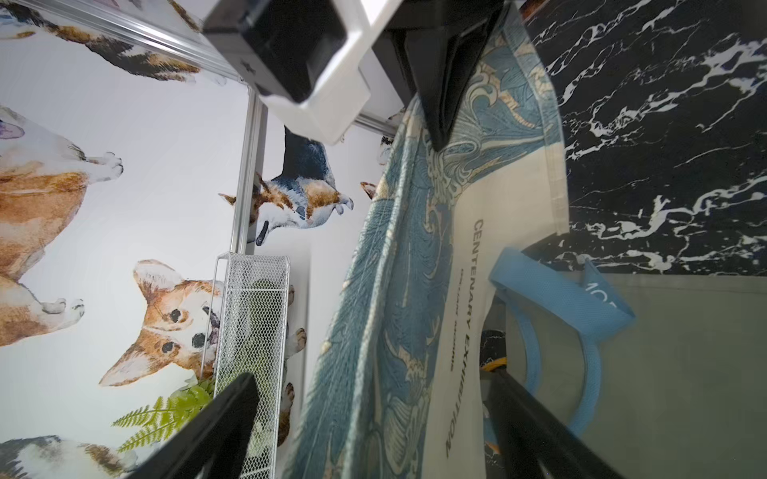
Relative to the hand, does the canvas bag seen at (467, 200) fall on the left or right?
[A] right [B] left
[A]
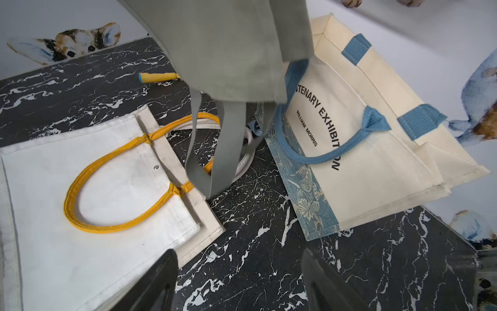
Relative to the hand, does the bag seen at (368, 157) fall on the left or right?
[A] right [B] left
[A]
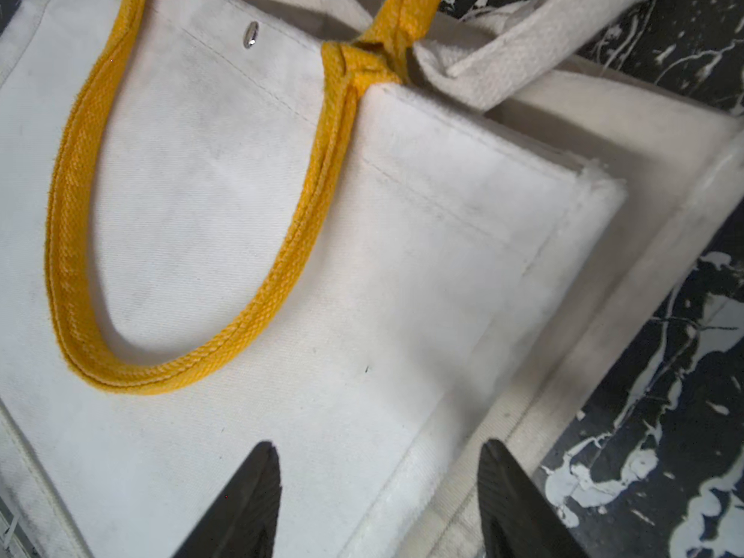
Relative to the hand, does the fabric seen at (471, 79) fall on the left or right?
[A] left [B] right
[B]
